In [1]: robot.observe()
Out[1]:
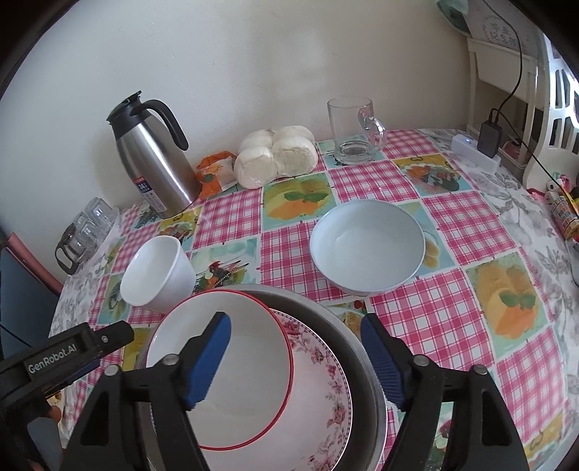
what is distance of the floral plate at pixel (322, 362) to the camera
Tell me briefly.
It's roughly 0.16 metres from the lens.
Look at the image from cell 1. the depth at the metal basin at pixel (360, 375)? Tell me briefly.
That's 0.14 metres.
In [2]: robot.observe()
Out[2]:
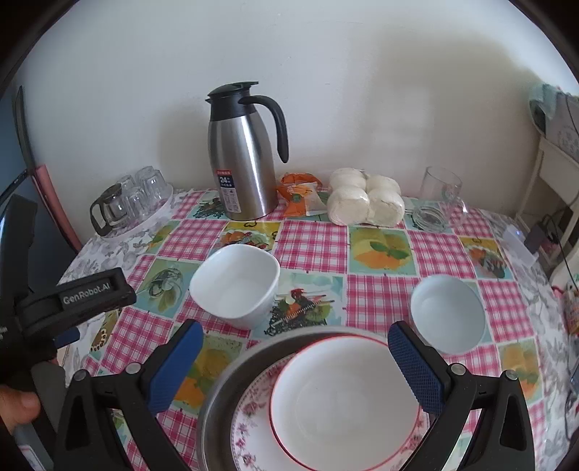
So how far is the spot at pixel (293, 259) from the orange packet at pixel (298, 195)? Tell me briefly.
That's roughly 0.14 metres.
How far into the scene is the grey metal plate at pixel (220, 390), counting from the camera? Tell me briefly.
Somewhere near 0.17 metres.
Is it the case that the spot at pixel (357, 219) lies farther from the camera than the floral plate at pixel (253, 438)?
Yes.
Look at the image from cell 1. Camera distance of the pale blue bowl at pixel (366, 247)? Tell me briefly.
About 0.23 metres.
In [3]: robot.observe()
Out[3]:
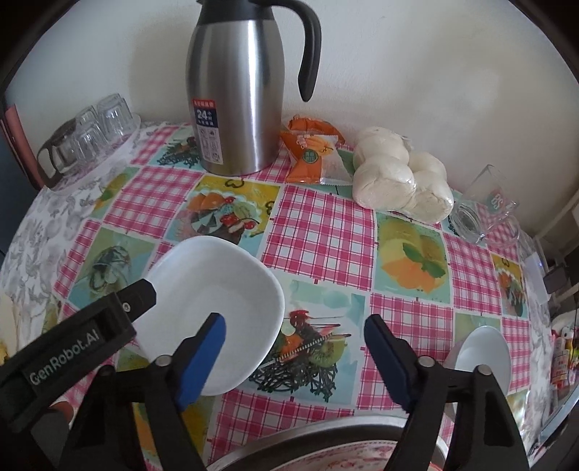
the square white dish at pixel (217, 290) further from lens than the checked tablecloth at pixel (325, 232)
No.
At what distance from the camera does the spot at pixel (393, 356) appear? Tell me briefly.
Estimated at 0.08 metres.
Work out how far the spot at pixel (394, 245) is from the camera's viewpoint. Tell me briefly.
Looks like 0.26 metres.
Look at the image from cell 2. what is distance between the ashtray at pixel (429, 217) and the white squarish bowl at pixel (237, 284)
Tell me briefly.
I get 0.38 metres.
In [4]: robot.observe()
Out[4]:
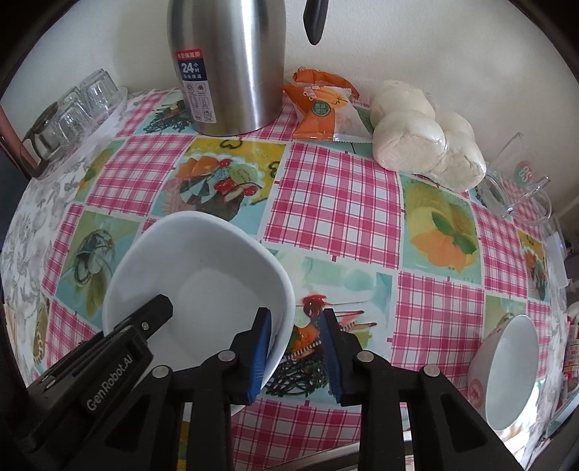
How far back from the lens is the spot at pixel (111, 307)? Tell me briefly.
Roughly 0.10 metres from the viewpoint.
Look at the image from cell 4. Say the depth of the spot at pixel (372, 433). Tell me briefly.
The camera is 0.04 metres from the spot at pixel (372, 433).
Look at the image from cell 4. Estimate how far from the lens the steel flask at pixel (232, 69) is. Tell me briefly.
Around 0.15 metres.
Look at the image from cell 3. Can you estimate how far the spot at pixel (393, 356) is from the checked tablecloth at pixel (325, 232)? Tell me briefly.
Straight line: 0.19 metres.
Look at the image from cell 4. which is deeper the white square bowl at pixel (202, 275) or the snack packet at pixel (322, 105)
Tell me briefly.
The snack packet is the more distant one.
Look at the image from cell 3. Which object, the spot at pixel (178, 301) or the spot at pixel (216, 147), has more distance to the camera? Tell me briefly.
The spot at pixel (216, 147) is more distant.
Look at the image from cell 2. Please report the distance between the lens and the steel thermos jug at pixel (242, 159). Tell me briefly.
Its depth is about 0.37 metres.
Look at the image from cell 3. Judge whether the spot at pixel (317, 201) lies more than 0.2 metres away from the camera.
Yes.
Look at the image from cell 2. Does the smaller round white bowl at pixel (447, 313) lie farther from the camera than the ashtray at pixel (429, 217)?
No.
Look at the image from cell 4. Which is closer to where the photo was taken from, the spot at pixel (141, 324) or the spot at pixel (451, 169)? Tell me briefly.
It looks like the spot at pixel (141, 324) is nearer.
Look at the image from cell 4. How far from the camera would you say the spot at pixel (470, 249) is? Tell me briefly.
It's roughly 0.19 metres from the lens.
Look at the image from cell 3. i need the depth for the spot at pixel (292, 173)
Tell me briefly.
Roughly 0.27 metres from the viewpoint.
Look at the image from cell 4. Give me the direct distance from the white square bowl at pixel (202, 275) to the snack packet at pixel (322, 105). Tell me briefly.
roughly 0.20 metres
